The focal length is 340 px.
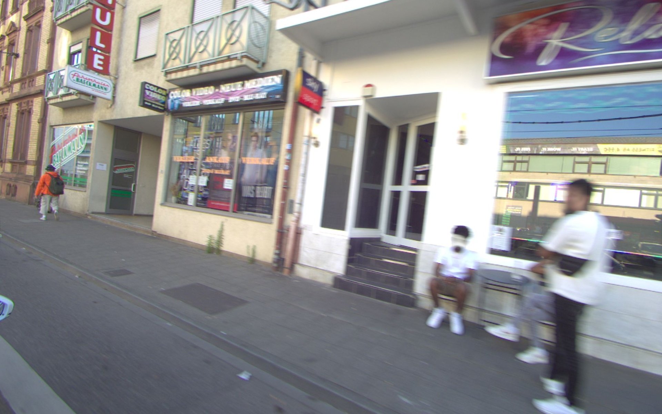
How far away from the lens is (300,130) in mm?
6501

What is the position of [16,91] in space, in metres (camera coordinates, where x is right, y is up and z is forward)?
(-14.82, 5.62, 15.96)

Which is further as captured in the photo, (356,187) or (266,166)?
(266,166)

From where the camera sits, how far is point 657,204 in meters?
3.67

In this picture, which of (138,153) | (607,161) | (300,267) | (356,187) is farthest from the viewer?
(138,153)

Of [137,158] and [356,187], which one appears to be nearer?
[356,187]

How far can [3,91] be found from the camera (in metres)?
17.7

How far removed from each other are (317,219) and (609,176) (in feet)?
29.2

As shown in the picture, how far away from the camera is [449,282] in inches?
162

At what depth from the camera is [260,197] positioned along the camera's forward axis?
24.7 feet

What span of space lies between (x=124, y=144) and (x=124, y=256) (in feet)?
23.0

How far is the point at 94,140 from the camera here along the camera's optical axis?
455 inches

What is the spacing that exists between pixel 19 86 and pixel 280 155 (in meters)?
16.9

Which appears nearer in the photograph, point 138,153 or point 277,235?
point 277,235

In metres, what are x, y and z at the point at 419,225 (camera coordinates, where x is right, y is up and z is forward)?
(1.76, -0.18, 6.90)

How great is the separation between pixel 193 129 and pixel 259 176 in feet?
11.5

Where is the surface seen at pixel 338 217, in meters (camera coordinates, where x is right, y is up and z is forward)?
(0.09, -0.03, 5.89)

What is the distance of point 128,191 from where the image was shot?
1258 centimetres

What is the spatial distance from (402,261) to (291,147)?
114 inches

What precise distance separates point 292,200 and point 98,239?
540 centimetres

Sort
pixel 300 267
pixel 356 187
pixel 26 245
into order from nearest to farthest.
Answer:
pixel 356 187 → pixel 300 267 → pixel 26 245

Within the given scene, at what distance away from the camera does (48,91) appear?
12.7m

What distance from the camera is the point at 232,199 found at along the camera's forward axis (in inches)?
320
